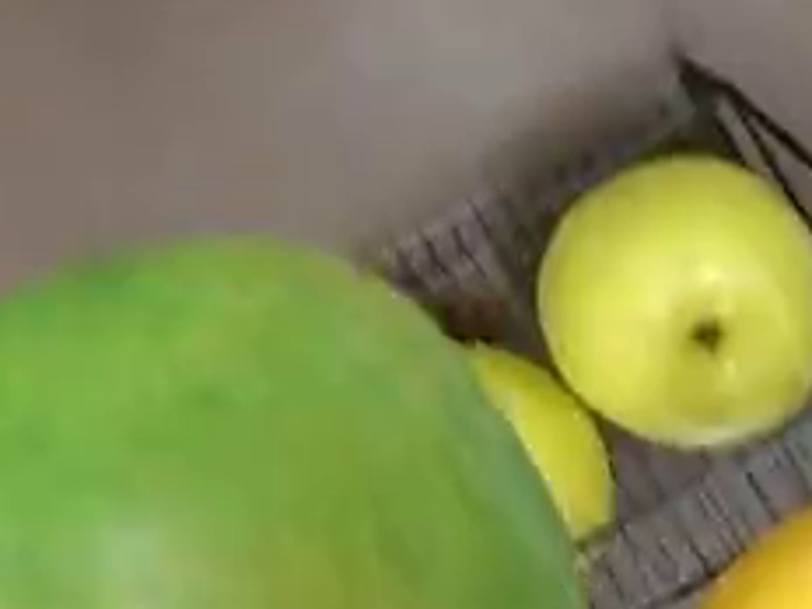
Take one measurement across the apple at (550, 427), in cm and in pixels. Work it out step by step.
Real span ≈ 7.9 cm
Edge pixels: (504, 350), (607, 520)
Span in pixels = √((607 - 504)² + (520 - 350)²) = 199 px
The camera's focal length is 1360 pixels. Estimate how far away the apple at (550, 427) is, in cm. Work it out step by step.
Distance from the camera = focal length · real span / span in pixels = 1360 · 7.9 / 199 = 54.0 cm
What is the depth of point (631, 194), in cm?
52.0
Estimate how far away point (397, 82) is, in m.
0.58
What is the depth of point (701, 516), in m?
0.62
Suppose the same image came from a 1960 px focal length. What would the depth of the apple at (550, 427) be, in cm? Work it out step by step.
Distance from the camera = focal length · real span / span in pixels = 1960 · 7.9 / 199 = 77.8 cm
